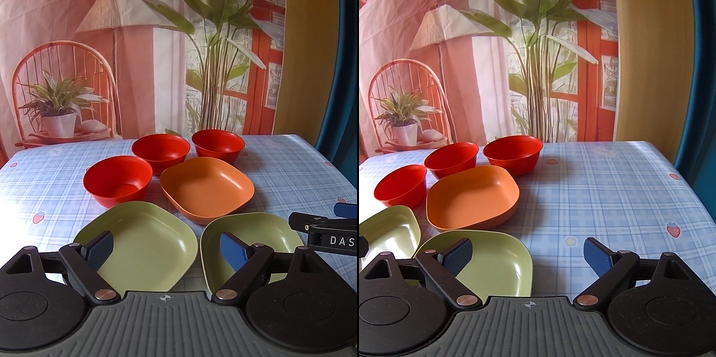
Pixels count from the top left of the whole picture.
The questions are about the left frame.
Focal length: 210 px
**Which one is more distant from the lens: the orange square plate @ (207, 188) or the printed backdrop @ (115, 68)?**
The farther one is the printed backdrop.

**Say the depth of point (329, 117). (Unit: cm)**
The depth is 57.1cm.

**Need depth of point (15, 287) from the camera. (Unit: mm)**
Close to 48mm.

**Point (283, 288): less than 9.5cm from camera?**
yes

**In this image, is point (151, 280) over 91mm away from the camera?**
yes

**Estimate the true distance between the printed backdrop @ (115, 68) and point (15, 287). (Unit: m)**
The distance is about 0.570m.

